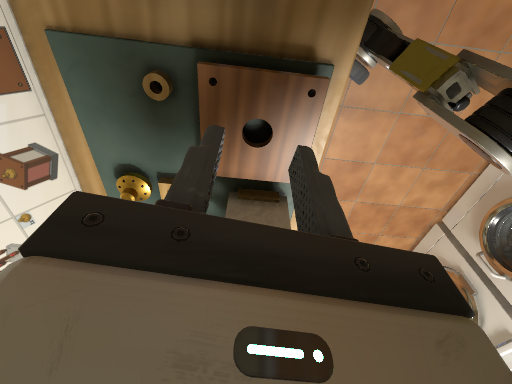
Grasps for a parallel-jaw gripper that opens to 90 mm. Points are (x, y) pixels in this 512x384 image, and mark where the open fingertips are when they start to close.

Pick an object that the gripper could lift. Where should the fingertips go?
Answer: [[142, 63], [175, 102]]

